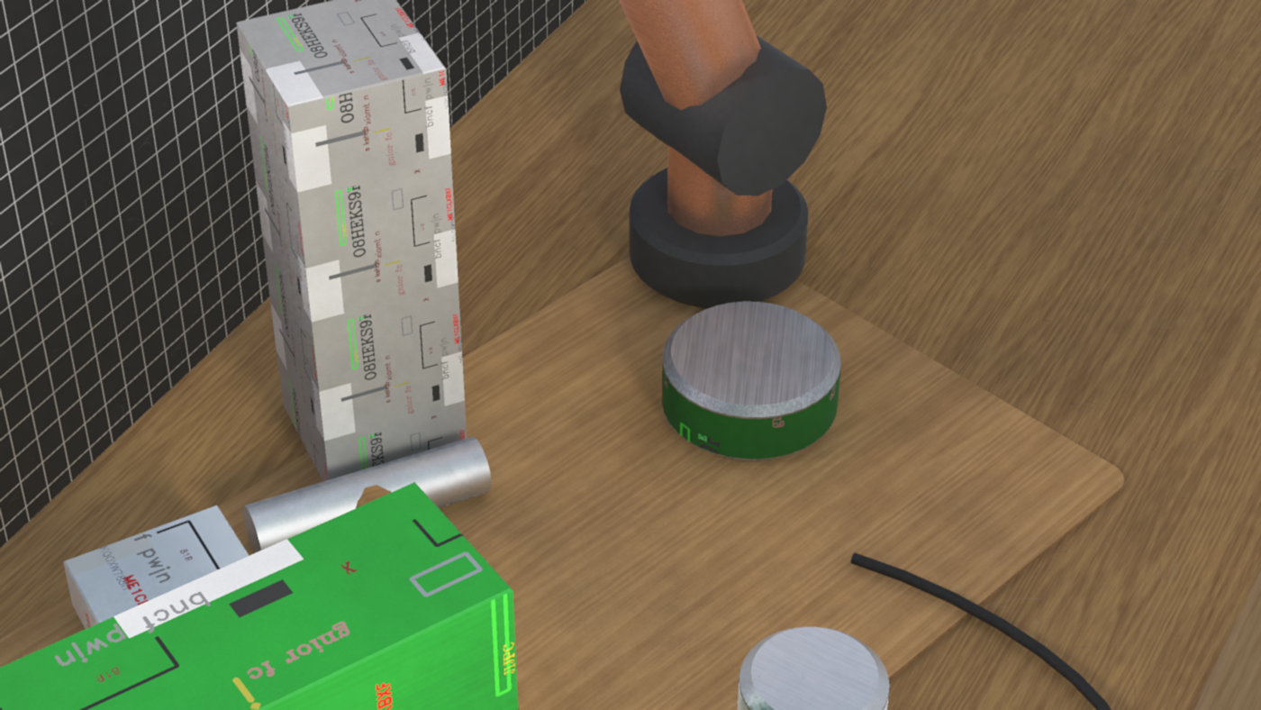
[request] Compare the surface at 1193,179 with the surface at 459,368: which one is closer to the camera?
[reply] The surface at 459,368
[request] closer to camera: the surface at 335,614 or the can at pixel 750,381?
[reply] The surface at 335,614
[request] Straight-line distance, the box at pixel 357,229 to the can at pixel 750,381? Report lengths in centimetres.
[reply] About 20.9 cm
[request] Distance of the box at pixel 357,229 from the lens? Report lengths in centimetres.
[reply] About 99.9 cm
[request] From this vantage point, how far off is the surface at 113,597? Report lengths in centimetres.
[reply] About 99.6 cm
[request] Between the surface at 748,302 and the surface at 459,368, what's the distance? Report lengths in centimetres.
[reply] About 15.5 cm
